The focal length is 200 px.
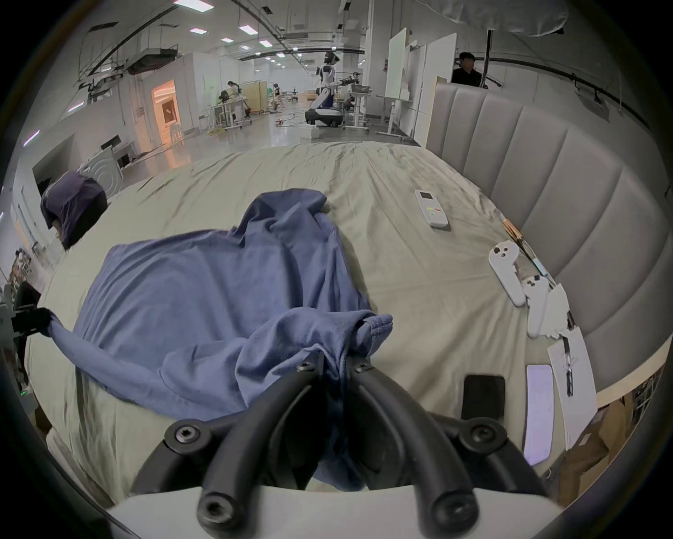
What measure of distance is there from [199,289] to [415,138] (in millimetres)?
3461

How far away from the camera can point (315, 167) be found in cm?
54.8

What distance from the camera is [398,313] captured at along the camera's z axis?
0.25m

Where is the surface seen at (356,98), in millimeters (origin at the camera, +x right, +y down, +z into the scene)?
(390, -3450, 3017)

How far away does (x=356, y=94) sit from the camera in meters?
2.71

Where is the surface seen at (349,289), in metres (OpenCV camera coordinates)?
(0.016, 0.025, 0.249)

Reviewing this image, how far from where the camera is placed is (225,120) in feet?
12.83

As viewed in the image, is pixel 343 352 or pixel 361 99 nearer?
pixel 343 352

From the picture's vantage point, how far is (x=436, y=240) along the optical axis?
34.6 centimetres

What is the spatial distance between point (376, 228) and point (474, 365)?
277mm

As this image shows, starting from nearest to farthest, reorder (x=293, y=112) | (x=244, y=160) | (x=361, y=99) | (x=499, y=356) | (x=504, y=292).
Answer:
(x=499, y=356), (x=504, y=292), (x=244, y=160), (x=361, y=99), (x=293, y=112)

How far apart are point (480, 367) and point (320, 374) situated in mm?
240

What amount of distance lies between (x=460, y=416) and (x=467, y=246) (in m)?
0.31

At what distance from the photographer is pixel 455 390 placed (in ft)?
0.59

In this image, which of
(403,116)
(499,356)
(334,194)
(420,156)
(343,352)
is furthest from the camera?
(403,116)

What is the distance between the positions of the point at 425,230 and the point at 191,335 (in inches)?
17.10

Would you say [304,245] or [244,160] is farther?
[244,160]

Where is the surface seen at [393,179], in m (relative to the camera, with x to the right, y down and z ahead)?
(0.157, -0.250, 0.503)

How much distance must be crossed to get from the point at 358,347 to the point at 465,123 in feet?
2.59

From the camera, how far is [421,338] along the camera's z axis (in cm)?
22.8

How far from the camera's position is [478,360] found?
0.20 m

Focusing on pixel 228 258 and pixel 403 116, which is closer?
pixel 228 258

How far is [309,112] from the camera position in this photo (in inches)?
114.80
